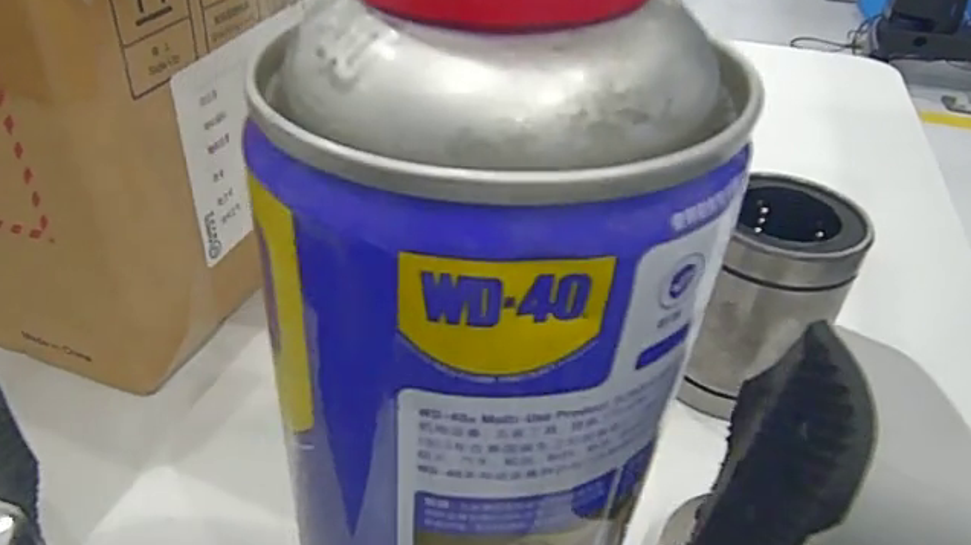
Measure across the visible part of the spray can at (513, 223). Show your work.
True size ≈ 5.8 cm
Opposite edges: (264, 258), (741, 193)
Size in the image = √((741 - 264)² + (258 - 193)²) = 481 px
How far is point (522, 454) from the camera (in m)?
0.10
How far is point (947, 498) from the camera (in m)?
0.07
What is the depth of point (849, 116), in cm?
43.9
